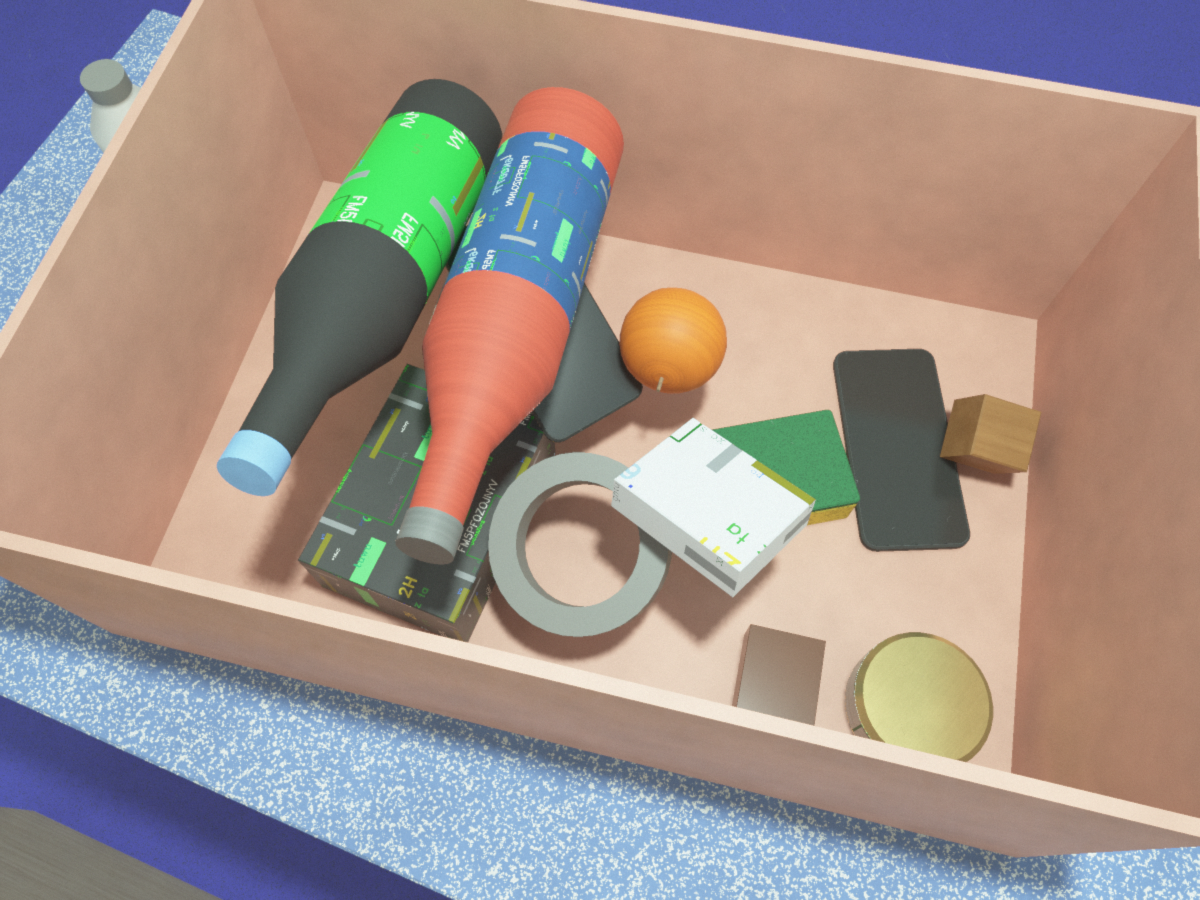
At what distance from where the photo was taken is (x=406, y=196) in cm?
54.7

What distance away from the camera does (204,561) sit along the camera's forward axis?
0.662 meters

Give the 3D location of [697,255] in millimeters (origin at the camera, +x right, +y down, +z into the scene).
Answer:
(78, -156, 767)

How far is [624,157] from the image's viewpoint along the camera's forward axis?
68.7 centimetres

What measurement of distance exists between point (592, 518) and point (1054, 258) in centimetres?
37.5

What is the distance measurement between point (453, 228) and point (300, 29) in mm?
204

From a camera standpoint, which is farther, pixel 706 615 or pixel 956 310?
pixel 956 310

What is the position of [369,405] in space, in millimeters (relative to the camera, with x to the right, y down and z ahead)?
(-171, -33, 712)

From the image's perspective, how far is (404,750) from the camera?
0.613 m

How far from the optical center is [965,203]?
649mm

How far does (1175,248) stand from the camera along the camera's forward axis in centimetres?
53.5

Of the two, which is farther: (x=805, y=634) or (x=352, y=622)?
(x=805, y=634)

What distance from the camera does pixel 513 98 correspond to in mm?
660

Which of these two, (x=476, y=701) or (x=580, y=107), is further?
(x=580, y=107)

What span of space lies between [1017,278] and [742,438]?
0.800ft

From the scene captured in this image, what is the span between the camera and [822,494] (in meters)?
0.646

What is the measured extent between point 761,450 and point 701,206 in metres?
0.194

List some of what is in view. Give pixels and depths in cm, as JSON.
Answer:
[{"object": "block", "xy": [991, 434], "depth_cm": 64.5}]
